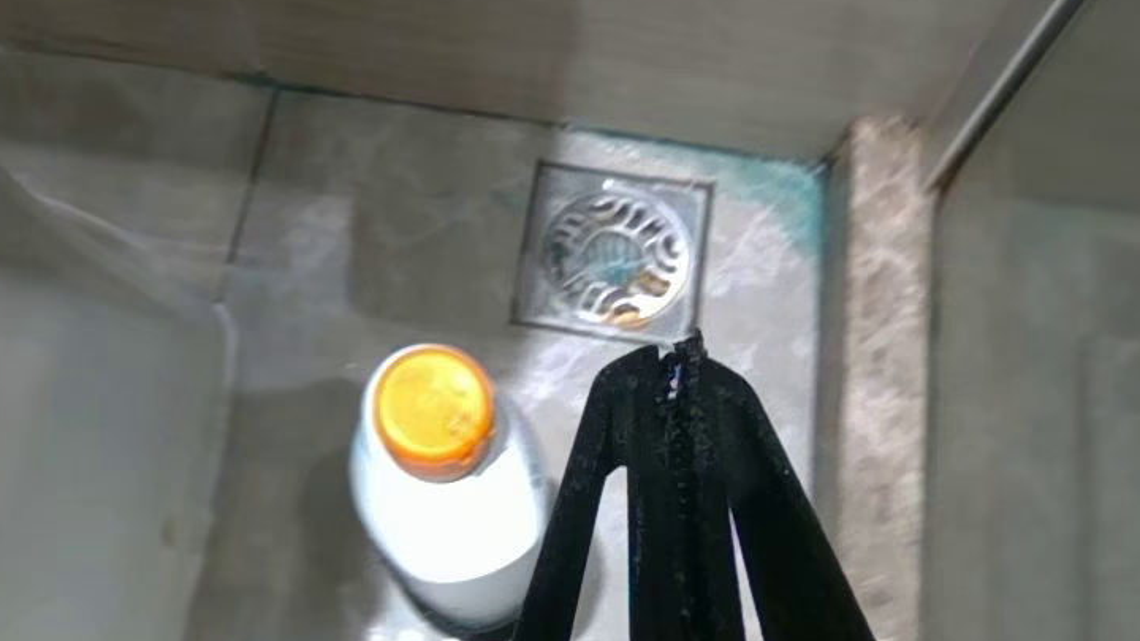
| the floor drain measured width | 10.4 cm. |
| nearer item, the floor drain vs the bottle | The bottle. |
